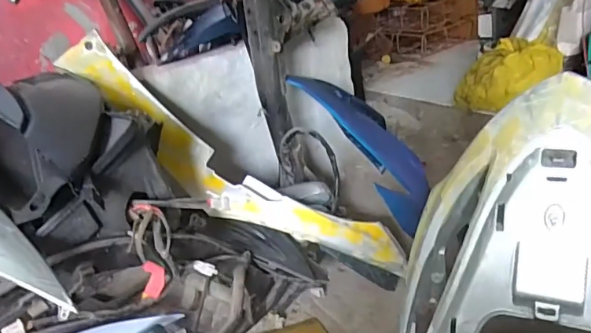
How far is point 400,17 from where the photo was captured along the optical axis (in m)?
2.246

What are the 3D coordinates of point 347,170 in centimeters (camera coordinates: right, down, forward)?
(14.9, 1.2, 139.0)

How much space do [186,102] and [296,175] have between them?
29.6cm

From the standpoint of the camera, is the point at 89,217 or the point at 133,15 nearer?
the point at 89,217

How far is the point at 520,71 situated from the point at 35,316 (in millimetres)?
1281

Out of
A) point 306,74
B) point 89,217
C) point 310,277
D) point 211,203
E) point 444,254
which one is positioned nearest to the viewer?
point 89,217

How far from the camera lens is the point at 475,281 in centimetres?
59.0

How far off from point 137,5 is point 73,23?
1.027 feet

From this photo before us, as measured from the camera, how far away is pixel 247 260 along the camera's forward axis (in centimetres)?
85.5

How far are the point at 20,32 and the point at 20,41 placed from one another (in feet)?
0.085

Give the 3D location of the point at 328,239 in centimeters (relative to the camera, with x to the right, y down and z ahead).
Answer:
(6.4, 14.3, 95.7)

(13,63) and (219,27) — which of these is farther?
(13,63)

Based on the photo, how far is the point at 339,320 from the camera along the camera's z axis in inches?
37.70

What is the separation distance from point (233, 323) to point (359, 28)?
161.8cm

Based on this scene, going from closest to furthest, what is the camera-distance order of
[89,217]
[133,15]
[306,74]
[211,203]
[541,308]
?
[541,308] < [89,217] < [211,203] < [306,74] < [133,15]

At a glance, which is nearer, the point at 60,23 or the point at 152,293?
the point at 152,293

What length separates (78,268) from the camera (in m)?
0.608

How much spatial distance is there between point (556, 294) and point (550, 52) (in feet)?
3.414

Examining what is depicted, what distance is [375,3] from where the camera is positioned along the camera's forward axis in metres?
2.047

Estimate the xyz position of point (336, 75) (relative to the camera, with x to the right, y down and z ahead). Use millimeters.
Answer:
(113, -249, 1337)

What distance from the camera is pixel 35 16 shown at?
152.0 centimetres

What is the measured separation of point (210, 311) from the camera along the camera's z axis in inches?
40.24

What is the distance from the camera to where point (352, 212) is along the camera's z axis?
1264mm
